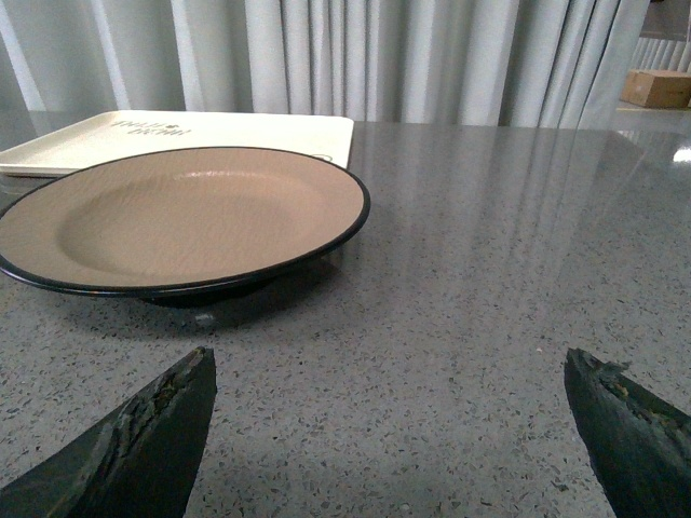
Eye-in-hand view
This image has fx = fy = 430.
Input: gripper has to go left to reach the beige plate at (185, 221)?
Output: yes
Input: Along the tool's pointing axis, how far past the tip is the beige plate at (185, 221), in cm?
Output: 20.5 centimeters
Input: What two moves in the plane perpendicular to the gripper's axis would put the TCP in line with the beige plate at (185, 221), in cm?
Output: 12.4 centimeters to the left / 5.8 centimeters down
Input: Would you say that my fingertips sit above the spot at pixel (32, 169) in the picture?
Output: no
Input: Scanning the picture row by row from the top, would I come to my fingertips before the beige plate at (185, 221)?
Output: no
